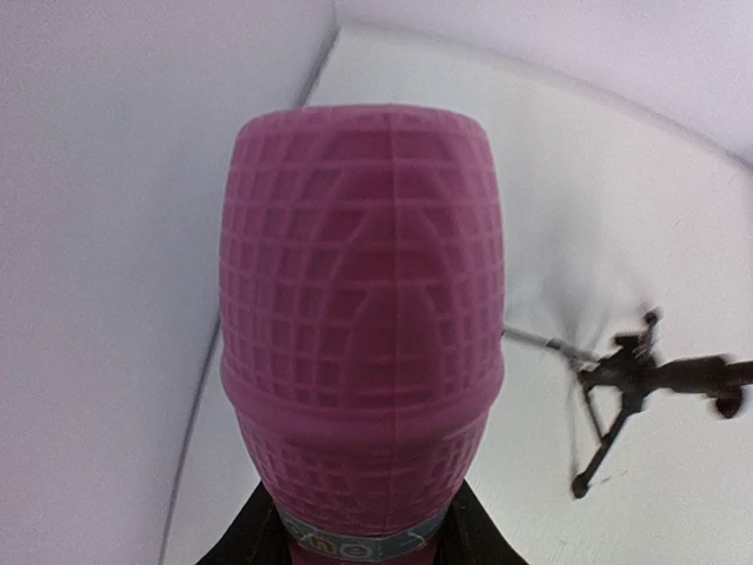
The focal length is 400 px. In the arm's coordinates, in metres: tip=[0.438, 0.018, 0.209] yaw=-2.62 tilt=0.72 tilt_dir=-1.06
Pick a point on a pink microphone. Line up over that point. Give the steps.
Pink microphone: pixel (360, 330)
Spot straight below the gripper: (364, 481)
Error right in the image ≈ 0.000 m
Error up in the image ≈ 0.032 m
Image right, in the arm's axes = (cos(yaw), sin(yaw)) = (cos(-2.62), sin(-2.62)) = (-0.867, -0.498)
Image up, in the arm's axes = (-sin(yaw), cos(yaw)) = (0.498, -0.867)
Move = error right × image right + error up × image up = 0.000 × (-0.867, -0.498) + 0.032 × (0.498, -0.867) = (0.016, -0.028) m
Target = tip + move = (0.438, 0.018) + (0.016, -0.028) = (0.454, -0.010) m
Distance to move = √(0.016² + (-0.028)²) = 0.032 m
Lined up before moving (within 0.02 m)? 0.032 ≥ 0.02, so no
